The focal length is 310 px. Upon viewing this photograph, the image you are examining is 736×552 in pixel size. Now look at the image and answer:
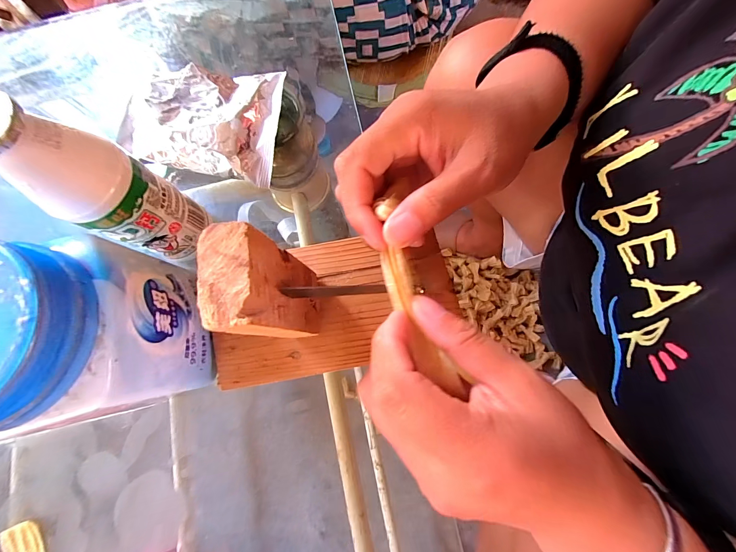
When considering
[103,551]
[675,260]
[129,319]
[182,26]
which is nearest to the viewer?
[129,319]

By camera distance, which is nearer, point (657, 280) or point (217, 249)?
point (217, 249)

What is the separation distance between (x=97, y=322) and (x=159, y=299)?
0.127 ft

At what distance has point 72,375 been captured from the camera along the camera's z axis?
0.129 metres

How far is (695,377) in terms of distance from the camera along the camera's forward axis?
17.0 centimetres

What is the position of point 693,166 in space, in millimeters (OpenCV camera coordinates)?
(186, -62, 177)

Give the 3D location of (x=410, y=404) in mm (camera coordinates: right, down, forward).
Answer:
(16, 48, 117)

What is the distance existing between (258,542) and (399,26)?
3.123 ft

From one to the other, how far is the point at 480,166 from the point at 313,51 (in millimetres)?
451

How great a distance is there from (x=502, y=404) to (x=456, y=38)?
0.367 metres

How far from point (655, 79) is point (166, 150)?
349mm

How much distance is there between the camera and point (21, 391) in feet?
0.381

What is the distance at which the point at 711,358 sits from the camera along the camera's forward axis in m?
0.166

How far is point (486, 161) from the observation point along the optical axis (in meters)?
0.155

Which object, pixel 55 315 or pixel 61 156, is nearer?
pixel 55 315

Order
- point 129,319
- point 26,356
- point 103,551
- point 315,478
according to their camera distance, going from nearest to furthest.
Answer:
1. point 26,356
2. point 129,319
3. point 103,551
4. point 315,478

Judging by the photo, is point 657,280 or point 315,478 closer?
point 657,280

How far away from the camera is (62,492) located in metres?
0.229

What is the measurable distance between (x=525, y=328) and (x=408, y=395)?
0.608 m

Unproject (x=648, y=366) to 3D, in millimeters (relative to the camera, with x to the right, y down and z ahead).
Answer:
(175, 56, 193)

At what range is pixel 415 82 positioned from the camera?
1.821ft

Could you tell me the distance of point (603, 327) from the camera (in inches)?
9.23

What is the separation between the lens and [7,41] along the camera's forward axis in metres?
0.334
